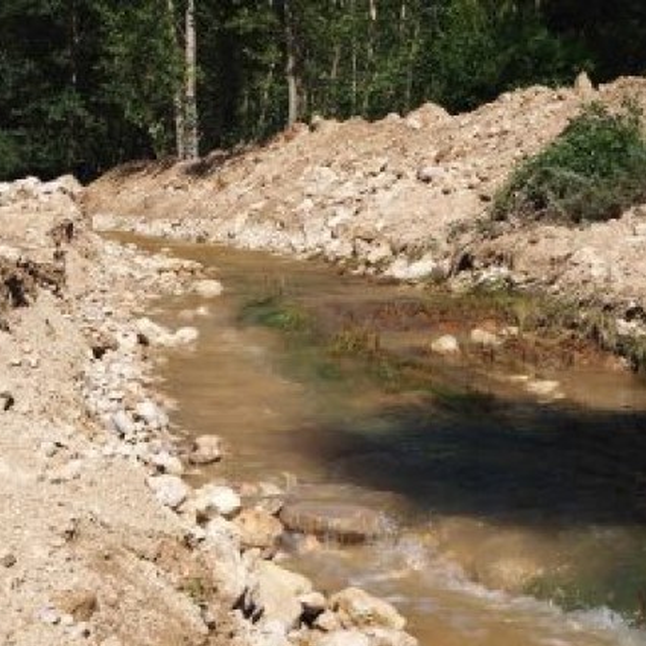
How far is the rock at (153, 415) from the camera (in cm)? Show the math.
Opposite edges: (138, 402), (165, 426)
Physical size ~ 31.1 cm
Size in the image = sqrt((165 - 138)**2 + (426 - 402)**2) = 36 px
Focal length ~ 1090 px
Depth = focal length * physical size / size in the image = 1090 * 31.1 / 36 = 941.6 cm
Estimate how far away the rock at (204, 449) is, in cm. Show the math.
Opposite edges: (189, 451), (224, 451)
Physical size ~ 28.4 cm
Size in the image = 224 - 189 = 35 px
Depth = focal length * physical size / size in the image = 1090 * 28.4 / 35 = 884.5 cm
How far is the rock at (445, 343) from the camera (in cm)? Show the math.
Opposite edges: (430, 345), (459, 345)
Physical size ~ 32.5 cm
Size in the image = 459 - 430 = 29 px
Depth = focal length * physical size / size in the image = 1090 * 32.5 / 29 = 1221.6 cm
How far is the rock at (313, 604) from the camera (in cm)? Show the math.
Opposite edges: (311, 591), (311, 622)
Physical size ~ 17.5 cm
Size in the image = 622 - 591 = 31 px
Depth = focal length * physical size / size in the image = 1090 * 17.5 / 31 = 615.3 cm
